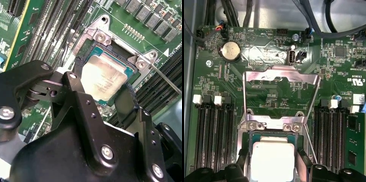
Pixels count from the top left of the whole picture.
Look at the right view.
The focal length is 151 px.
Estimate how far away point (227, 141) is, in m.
0.158
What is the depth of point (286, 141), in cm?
15.2
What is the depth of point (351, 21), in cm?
18.7
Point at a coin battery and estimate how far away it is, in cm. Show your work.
Pixel: (231, 51)
Endpoints: (224, 43), (236, 60)
Size in the image = √((236 - 224)² + (60 - 43)²) = 21 px
Physical size ≈ 2.2 cm
Depth = focal length × physical size / size in the image = 151 × 2.2 / 21 = 15.8 cm
